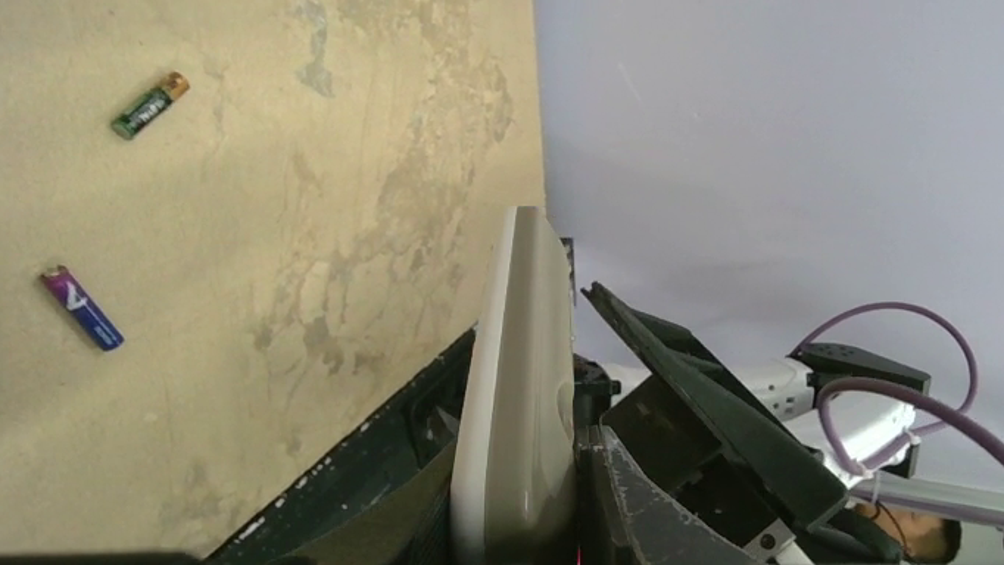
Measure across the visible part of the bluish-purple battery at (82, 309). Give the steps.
Physical size ≈ 4.3 cm
Edges: (50, 270), (115, 348)
Size in pixels = sqrt((115 - 50)^2 + (348 - 270)^2) = 102 px
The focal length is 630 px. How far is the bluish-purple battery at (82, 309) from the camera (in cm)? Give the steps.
Depth = focal length * physical size / size in pixels = 630 * 4.3 / 102 = 26.6 cm
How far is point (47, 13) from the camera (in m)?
0.26
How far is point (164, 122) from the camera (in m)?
0.31
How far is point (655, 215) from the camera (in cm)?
78.8
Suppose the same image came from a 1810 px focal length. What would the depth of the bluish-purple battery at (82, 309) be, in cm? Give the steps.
Depth = focal length * physical size / size in pixels = 1810 * 4.3 / 102 = 76.3 cm
